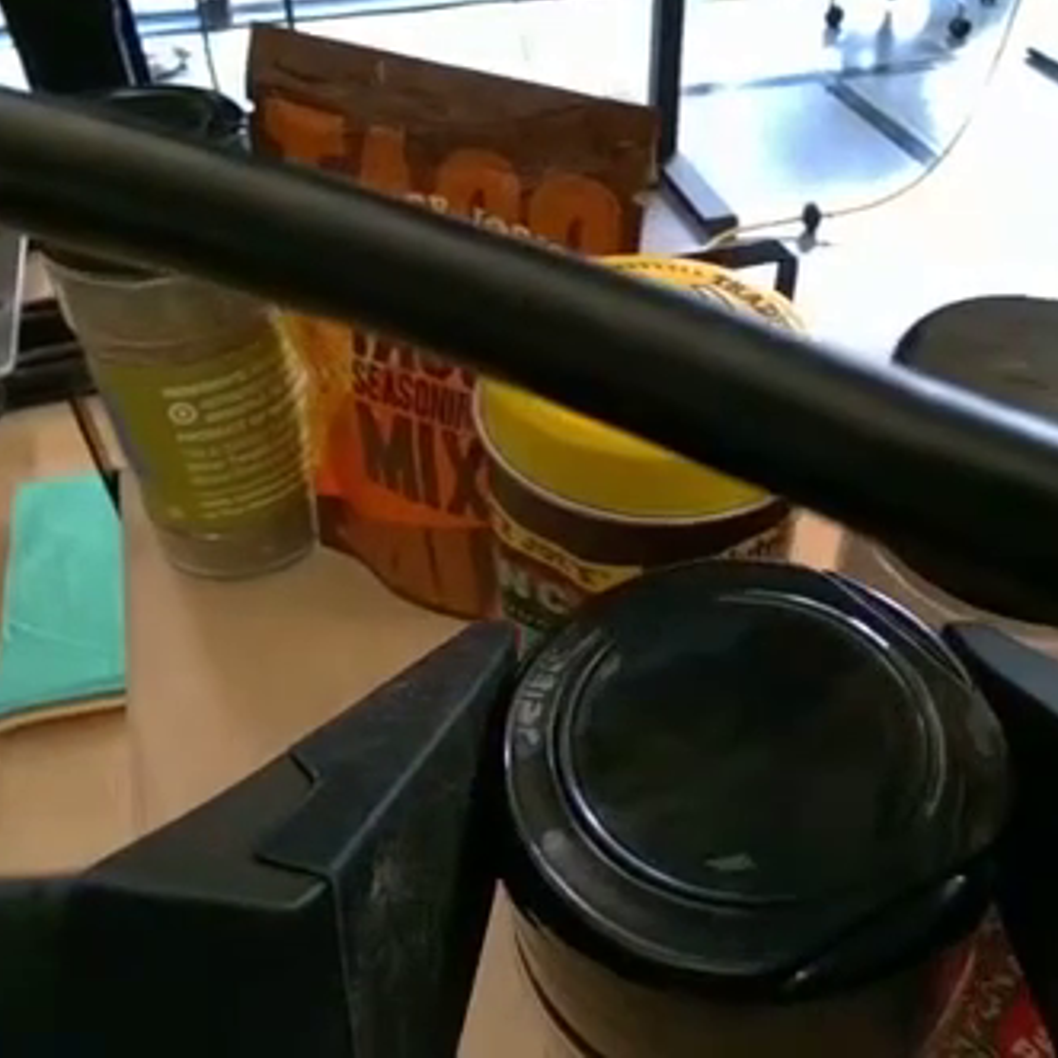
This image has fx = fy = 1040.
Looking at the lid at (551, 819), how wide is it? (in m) My estimate is 0.042 meters.
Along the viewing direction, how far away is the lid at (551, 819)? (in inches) Around 3.4 inches.
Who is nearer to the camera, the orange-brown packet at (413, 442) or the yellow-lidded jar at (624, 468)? The nearer one is the yellow-lidded jar.
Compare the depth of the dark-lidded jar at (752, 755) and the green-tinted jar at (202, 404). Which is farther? The green-tinted jar is the more distant one.
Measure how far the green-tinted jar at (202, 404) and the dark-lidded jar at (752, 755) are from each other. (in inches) I get 6.4 inches.
